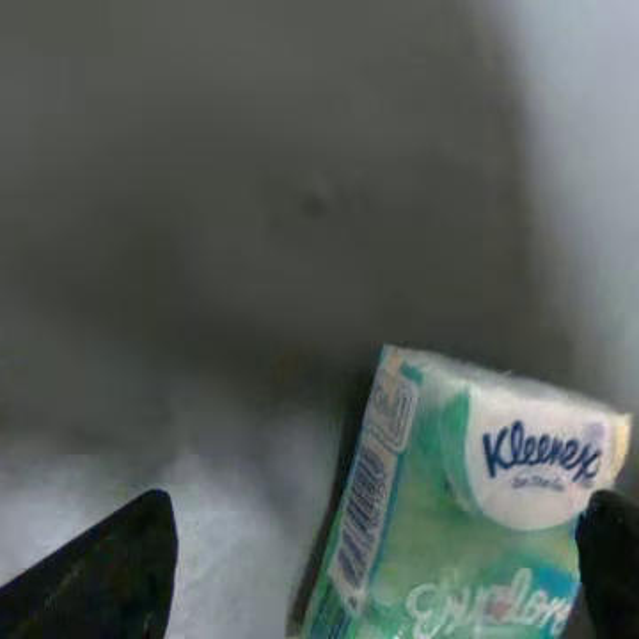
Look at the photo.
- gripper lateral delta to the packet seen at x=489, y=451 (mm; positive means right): +21
